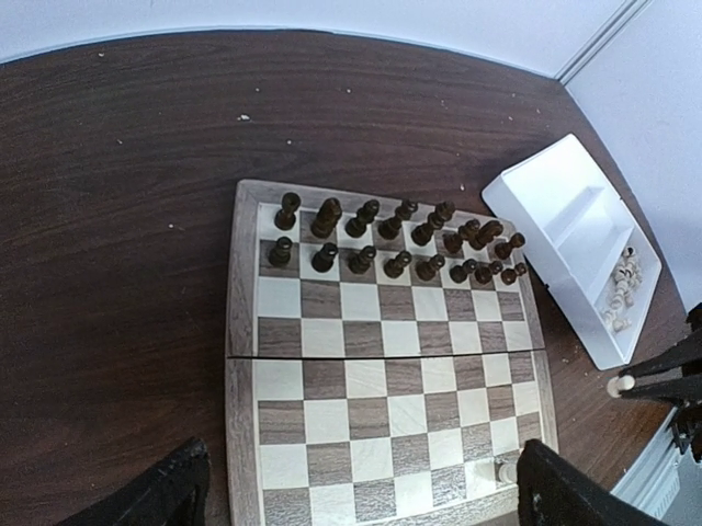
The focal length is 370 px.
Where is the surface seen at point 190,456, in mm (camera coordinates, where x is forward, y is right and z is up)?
(82, -45, -48)

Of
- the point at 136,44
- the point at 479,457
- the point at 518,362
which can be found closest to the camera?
the point at 479,457

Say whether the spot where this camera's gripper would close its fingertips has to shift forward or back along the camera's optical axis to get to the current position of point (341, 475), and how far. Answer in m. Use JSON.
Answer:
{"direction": "forward", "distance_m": 0.130}

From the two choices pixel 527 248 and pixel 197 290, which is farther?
pixel 527 248

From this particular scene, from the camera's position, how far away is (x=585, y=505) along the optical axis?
2.25 inches

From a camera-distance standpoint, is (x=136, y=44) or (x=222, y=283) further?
(x=136, y=44)

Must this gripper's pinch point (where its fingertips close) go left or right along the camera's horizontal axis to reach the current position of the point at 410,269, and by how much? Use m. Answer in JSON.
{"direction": "right", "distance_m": 0.040}

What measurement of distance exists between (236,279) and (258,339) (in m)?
0.045

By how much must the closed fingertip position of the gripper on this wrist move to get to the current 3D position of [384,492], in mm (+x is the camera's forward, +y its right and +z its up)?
(134, 15, -100)

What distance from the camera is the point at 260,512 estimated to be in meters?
0.195

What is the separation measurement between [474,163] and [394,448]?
1.137 feet

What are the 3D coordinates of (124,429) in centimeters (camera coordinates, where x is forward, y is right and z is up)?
(20.4, -16.3, -10.7)

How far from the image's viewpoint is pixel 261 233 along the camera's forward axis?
0.888ft

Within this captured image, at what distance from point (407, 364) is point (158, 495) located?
223mm

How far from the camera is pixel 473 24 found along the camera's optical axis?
1.763 ft

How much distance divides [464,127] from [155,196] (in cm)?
38.8

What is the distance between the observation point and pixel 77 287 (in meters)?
0.225

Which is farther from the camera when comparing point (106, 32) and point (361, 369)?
point (106, 32)

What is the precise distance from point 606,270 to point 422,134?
0.315 m

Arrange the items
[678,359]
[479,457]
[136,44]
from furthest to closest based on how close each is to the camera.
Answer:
[136,44] → [479,457] → [678,359]

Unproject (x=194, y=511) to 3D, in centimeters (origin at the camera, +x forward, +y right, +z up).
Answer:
(8.0, -4.5, -6.5)

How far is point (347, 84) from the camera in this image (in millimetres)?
413

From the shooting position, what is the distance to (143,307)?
241 millimetres

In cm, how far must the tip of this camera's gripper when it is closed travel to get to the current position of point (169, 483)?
5.2

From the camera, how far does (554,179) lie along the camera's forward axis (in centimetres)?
49.3

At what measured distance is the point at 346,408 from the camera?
0.797 feet

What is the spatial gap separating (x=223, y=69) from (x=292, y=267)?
26.6 cm
